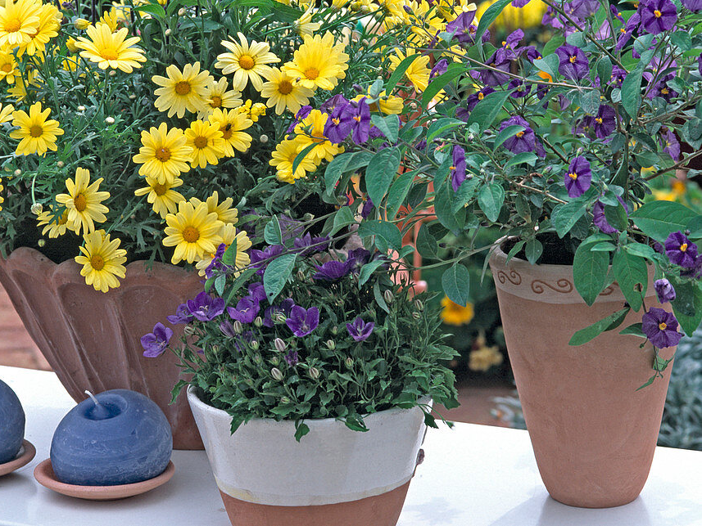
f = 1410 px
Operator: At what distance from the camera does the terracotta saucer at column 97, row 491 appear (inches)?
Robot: It's about 38.5 inches away.
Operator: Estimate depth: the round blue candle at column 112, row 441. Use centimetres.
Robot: I'd say 97.9 centimetres.
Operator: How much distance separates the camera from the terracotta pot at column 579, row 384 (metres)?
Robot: It's roughly 0.953 metres from the lens.
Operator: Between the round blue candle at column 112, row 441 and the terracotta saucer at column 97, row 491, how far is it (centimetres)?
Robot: Estimated: 3.6 centimetres.
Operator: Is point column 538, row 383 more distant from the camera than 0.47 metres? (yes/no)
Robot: Yes
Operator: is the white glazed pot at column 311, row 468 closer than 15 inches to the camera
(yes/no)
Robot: No
